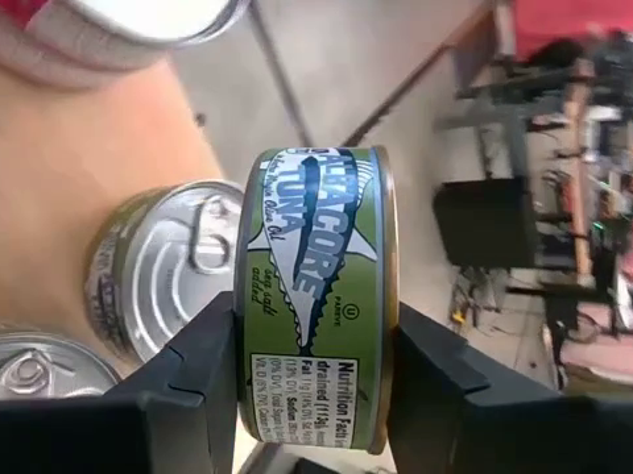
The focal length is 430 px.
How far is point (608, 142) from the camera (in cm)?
326.2
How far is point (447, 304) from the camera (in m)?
3.369
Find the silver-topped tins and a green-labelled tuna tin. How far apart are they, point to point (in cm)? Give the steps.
Silver-topped tins: at (164, 269), depth ≈ 16.1 cm
Green-labelled tuna tin: at (318, 296), depth ≈ 8.2 cm
Gap across the image ≈ 4.9 cm
Depth gap = 16.1 - 8.2 = 7.9 cm
Total distance = √(gap across the image² + depth gap²) = √(4.9² + 7.9²) = 9.3 cm
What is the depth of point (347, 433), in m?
0.089
